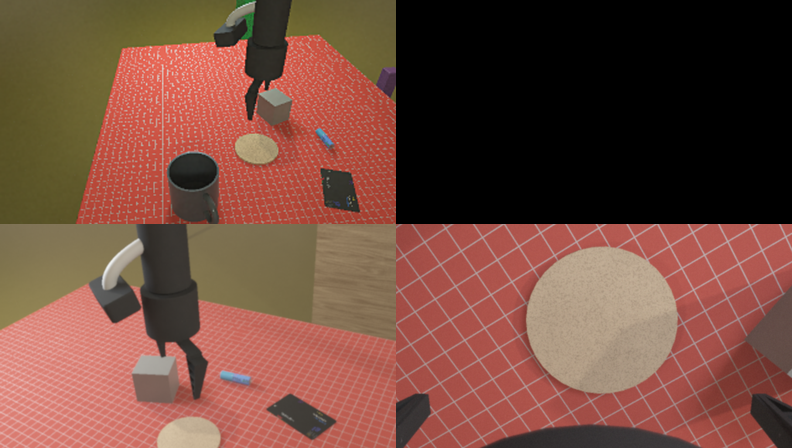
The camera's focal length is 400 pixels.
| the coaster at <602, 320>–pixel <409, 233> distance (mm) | 117 |
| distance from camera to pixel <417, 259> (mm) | 222 |
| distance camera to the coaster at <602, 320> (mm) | 228 |
